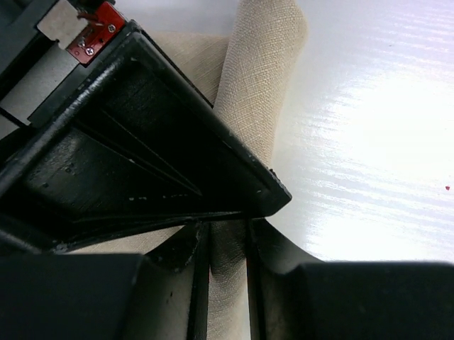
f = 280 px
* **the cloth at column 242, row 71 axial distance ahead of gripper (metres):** 0.027
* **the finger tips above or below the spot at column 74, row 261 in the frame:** above
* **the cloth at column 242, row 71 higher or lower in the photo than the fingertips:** higher
